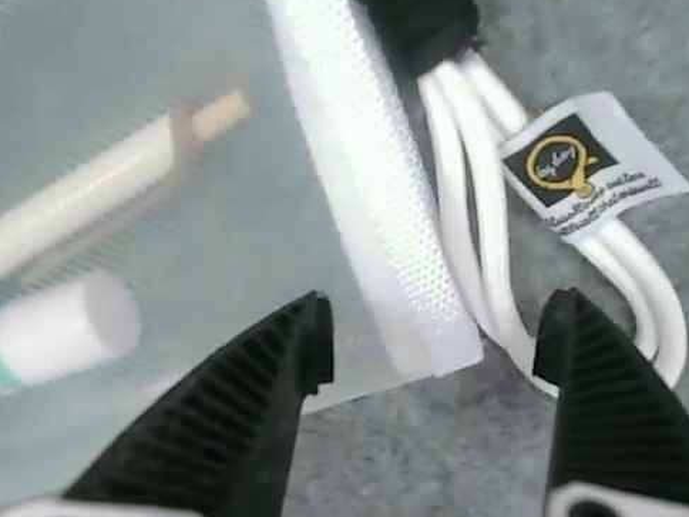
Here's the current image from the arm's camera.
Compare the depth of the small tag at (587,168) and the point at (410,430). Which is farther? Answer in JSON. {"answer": "point at (410,430)"}
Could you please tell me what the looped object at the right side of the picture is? It is a bundled white cable or cord with a label attached.
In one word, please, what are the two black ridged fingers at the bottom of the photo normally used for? Gripping
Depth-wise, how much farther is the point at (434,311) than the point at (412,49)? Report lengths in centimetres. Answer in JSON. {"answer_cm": 2.8}
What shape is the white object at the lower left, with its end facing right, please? A cylinder
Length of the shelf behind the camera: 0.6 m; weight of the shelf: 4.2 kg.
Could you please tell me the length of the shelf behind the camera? The shelf behind the camera is 0.6 m long.
